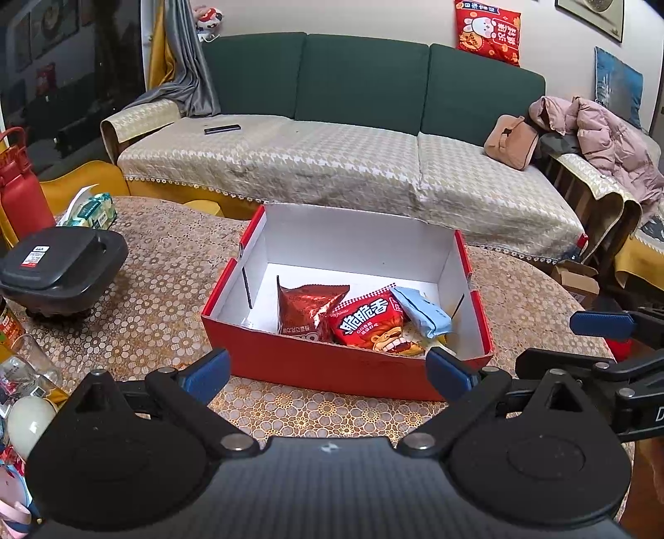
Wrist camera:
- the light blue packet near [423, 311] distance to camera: 33.5cm
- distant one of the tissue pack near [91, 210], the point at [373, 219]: the tissue pack near [91, 210]
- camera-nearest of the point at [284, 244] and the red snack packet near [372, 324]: the red snack packet near [372, 324]
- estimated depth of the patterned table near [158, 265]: 47.2cm
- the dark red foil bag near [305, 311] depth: 30.3cm
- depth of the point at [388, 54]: 117.8cm
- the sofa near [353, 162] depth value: 95.4cm
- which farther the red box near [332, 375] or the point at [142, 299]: the point at [142, 299]
